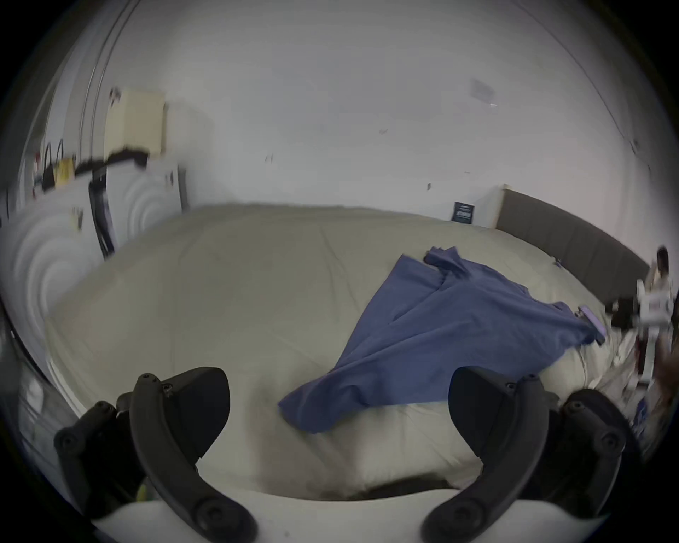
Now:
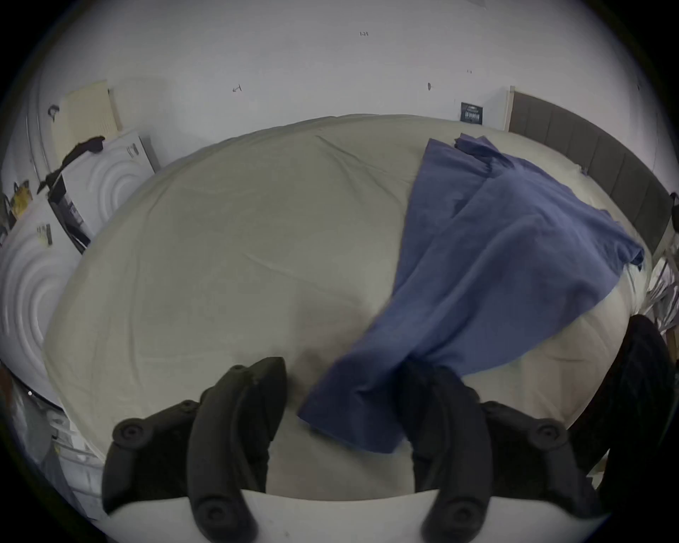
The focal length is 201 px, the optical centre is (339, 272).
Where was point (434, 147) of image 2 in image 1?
[403, 263]
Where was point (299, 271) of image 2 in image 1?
[289, 342]
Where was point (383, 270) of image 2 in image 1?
[333, 351]
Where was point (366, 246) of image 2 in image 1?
[328, 336]
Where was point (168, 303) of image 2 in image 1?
[205, 338]
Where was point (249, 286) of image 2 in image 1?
[260, 343]
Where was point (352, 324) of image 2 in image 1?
[309, 373]
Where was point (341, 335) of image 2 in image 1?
[303, 377]
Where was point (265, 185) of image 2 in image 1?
[276, 275]
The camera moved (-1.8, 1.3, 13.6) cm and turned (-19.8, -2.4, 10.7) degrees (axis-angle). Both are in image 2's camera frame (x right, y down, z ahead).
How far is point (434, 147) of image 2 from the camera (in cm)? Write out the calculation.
In image 1: (403, 263)
Lens distortion: too large to triangulate
Estimated depth ≈ 28.5 cm
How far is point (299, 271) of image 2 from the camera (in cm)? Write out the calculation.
In image 1: (289, 342)
Lens distortion: small
With the camera's turn undone = (289, 342) rotated by (19.8, 2.4, -10.7) degrees = (307, 277)
Parallax in x = 307 − 299 = 8 px, too small to triangulate
Estimated depth ≈ 14.8 cm
